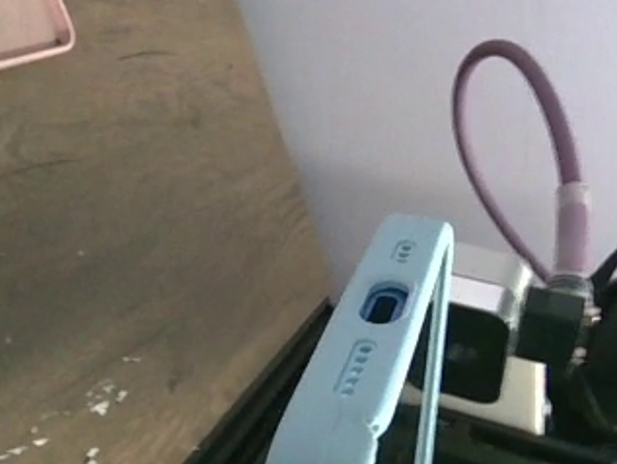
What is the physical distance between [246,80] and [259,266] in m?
0.179

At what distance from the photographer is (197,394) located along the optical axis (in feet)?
1.638

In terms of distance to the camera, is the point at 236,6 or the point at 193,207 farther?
the point at 236,6

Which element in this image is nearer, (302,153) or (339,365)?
(339,365)

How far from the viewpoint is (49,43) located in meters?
0.447

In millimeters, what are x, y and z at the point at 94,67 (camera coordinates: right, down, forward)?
(-136, -104, 486)

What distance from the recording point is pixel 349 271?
2.671ft

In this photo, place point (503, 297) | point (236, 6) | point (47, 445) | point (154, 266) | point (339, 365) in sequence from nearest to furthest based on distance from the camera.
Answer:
1. point (339, 365)
2. point (503, 297)
3. point (47, 445)
4. point (154, 266)
5. point (236, 6)

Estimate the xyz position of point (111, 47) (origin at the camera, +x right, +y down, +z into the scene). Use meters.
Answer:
(-0.131, -0.122, 0.511)

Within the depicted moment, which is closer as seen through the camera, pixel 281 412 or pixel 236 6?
pixel 281 412

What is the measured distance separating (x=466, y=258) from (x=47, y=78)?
0.321 m

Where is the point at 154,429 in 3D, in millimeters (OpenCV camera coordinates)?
(-91, 117, 448)

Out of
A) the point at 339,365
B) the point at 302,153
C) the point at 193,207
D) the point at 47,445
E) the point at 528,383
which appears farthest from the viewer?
the point at 302,153

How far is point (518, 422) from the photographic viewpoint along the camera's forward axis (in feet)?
0.778

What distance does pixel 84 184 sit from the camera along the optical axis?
1.466ft

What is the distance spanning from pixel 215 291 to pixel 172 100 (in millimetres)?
145

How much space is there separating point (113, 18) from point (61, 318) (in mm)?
227

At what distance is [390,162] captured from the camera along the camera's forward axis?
774 millimetres

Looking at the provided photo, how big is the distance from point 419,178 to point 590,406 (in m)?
0.498

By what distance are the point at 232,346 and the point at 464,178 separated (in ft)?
1.052

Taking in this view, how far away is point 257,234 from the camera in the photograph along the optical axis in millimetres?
641

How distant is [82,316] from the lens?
16.35 inches

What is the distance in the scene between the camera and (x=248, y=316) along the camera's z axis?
59.0cm
